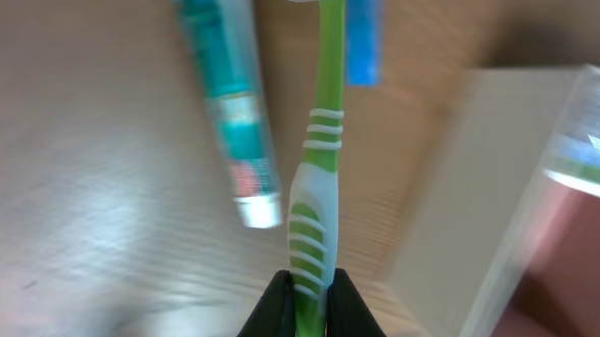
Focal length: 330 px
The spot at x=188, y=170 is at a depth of 20.7 cm.
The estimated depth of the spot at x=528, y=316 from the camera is 33.5 cm.
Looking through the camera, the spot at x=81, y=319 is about 21.0 cm away.
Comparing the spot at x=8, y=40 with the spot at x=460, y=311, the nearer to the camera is the spot at x=8, y=40.
